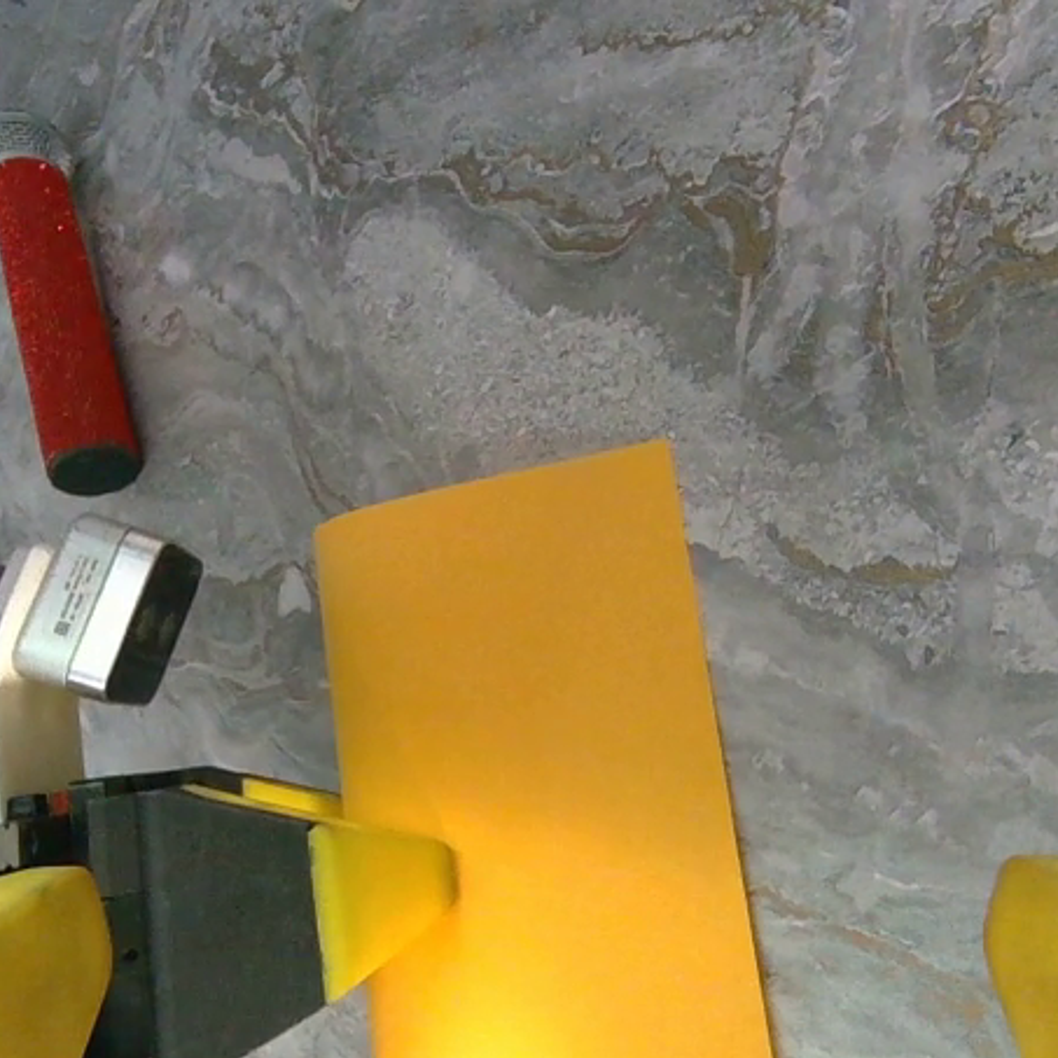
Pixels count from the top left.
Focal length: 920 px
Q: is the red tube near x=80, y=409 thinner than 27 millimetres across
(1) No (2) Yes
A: (1)
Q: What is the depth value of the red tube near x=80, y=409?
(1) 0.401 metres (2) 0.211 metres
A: (1)
